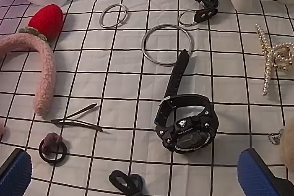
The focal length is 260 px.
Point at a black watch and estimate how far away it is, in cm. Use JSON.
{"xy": [186, 125], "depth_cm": 25.0}
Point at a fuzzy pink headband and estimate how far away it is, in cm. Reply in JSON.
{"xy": [16, 77], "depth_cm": 37.8}
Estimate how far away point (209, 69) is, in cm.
33.7
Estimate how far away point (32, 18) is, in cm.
38.8
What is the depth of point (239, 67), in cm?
33.3
